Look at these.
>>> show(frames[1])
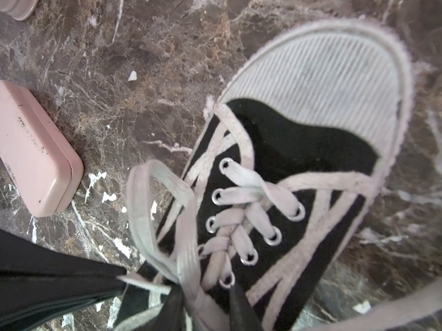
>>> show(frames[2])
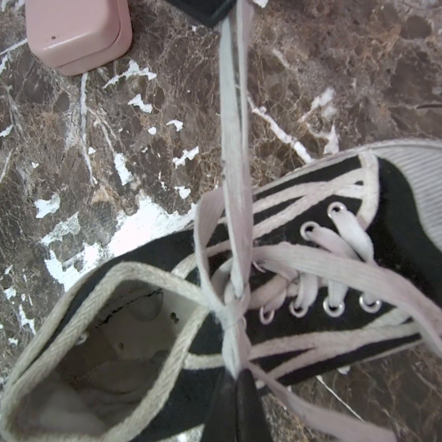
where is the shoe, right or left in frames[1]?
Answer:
right
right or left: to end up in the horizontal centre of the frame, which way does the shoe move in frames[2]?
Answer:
left
